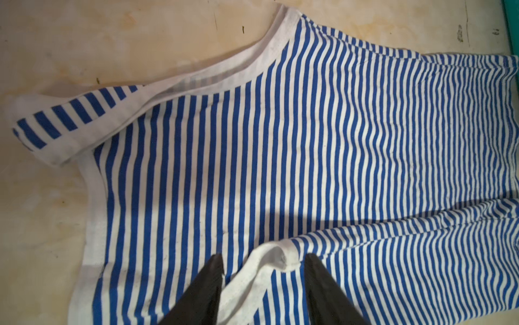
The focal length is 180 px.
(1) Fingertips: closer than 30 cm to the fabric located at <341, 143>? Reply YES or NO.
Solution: YES
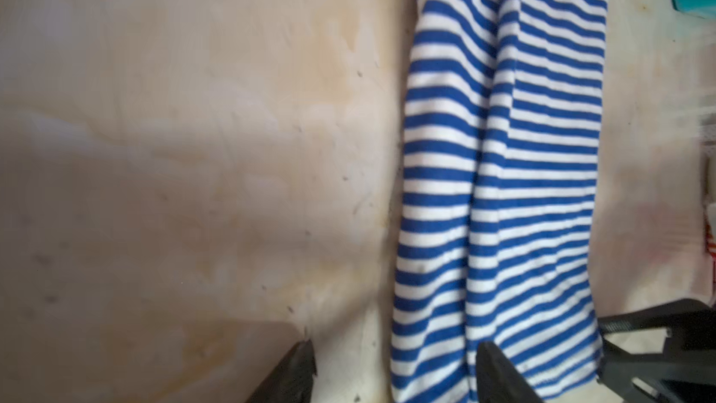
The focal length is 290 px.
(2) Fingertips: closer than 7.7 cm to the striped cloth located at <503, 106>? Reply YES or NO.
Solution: NO
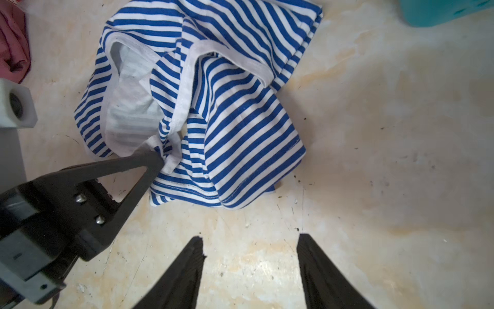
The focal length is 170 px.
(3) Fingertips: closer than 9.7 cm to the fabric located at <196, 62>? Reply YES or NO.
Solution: NO
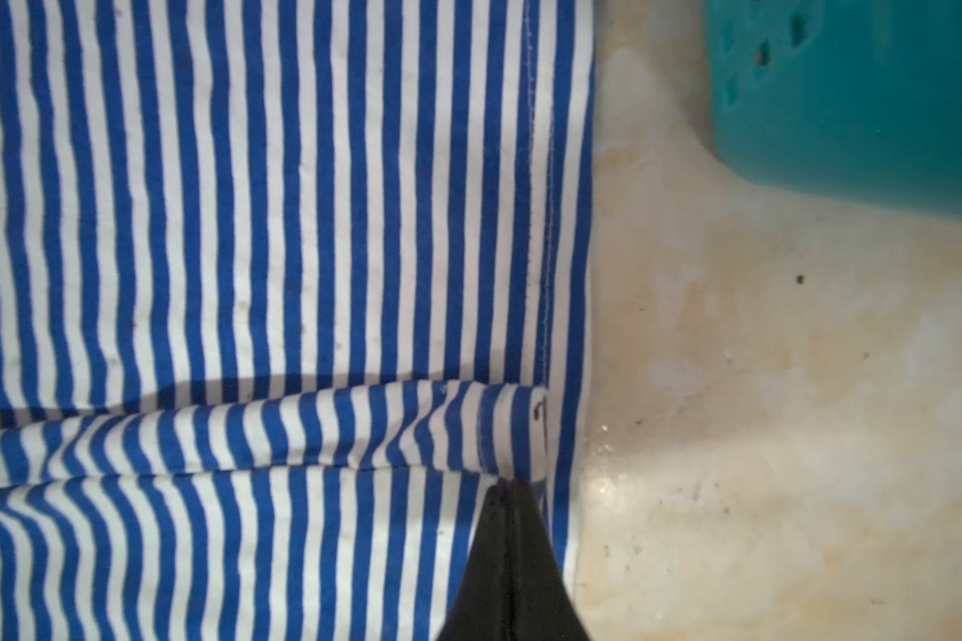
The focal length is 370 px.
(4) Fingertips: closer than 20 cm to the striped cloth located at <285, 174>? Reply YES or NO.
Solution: YES
